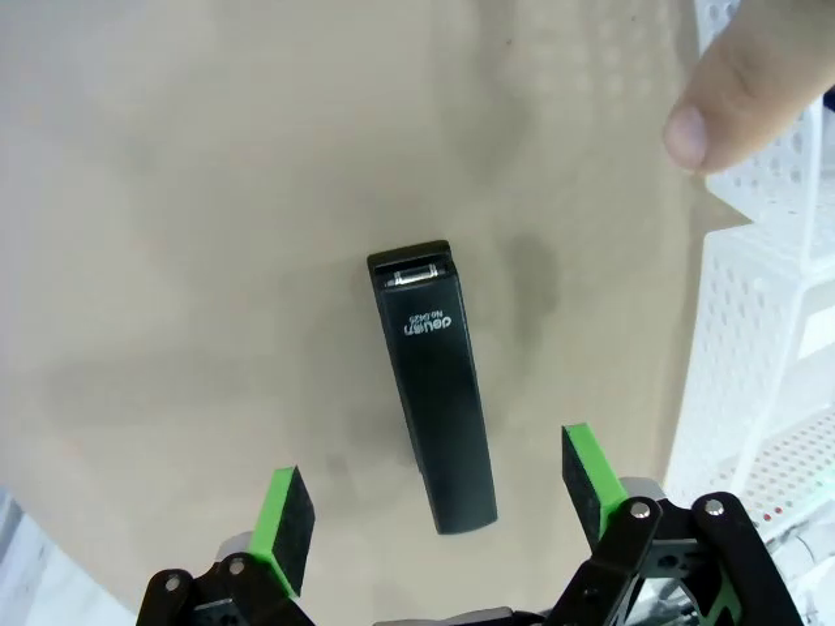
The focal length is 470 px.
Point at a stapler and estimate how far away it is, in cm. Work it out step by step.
Pixel: (435, 384)
Edges: (400, 397), (476, 379)
Size in the image = sqrt((476 - 400)**2 + (397 - 379)**2) = 78 px
True size ~ 2.8 cm
Distance from the camera = focal length * true size / size in the image = 470 * 2.8 / 78 = 16.9 cm
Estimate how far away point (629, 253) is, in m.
0.20
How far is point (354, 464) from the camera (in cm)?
23.4
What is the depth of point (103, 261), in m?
0.16
